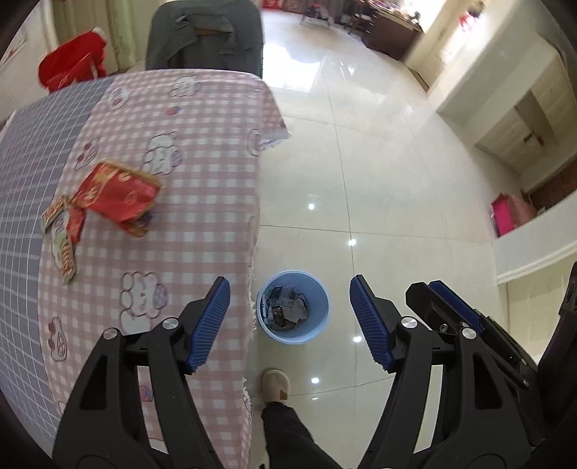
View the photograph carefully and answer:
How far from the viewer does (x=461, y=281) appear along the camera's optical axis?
1153 mm

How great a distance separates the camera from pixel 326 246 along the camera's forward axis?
3.438 feet

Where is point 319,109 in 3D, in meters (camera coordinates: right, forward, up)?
(0.217, 1.461, 0.817)

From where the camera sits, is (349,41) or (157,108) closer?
(157,108)

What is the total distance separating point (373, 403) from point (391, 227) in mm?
979

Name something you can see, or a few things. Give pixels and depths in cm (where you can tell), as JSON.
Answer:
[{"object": "glossy tile floor", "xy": [379, 162], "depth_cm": 136.2}, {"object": "red bag", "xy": [72, 68]}, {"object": "smaller flat packet", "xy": [61, 239]}, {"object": "blue trash bin", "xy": [293, 306], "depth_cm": 83.8}, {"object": "red snack wrapper", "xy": [117, 194], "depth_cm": 19.3}, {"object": "pink checked tablecloth", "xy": [188, 152], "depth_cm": 27.9}]

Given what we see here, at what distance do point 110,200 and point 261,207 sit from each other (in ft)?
2.88

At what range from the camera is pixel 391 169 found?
4.476 feet

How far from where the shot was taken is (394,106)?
1.77m

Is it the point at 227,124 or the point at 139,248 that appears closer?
the point at 139,248

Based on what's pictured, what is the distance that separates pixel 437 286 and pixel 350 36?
13.263 feet

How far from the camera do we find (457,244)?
4.128ft

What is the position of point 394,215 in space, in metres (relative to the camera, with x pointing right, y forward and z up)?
(0.618, 1.212, 0.040)

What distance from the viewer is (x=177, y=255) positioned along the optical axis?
226 mm

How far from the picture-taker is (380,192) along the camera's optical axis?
4.121ft

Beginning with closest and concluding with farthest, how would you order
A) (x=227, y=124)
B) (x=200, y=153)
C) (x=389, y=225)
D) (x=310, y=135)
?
1. (x=200, y=153)
2. (x=227, y=124)
3. (x=389, y=225)
4. (x=310, y=135)

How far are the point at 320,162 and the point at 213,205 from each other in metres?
1.07

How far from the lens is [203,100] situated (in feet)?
1.06
